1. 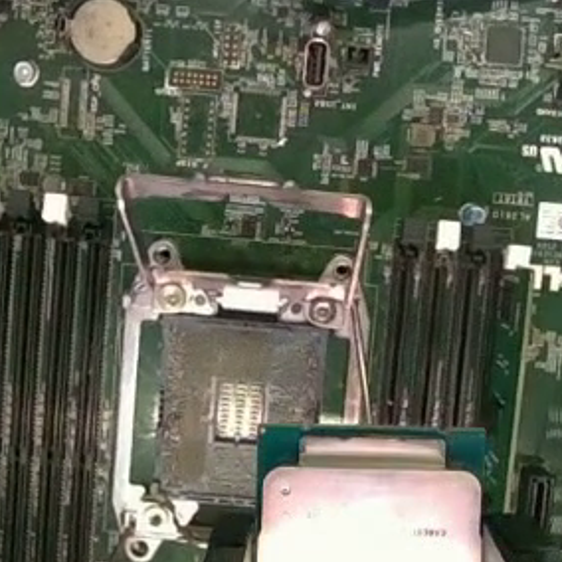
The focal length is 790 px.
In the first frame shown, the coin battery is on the left.
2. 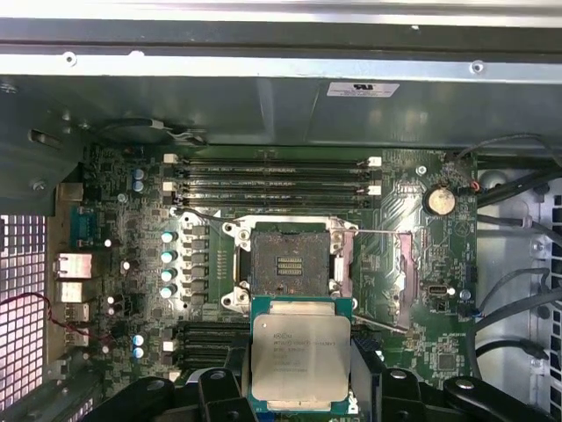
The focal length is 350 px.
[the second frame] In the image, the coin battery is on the right.
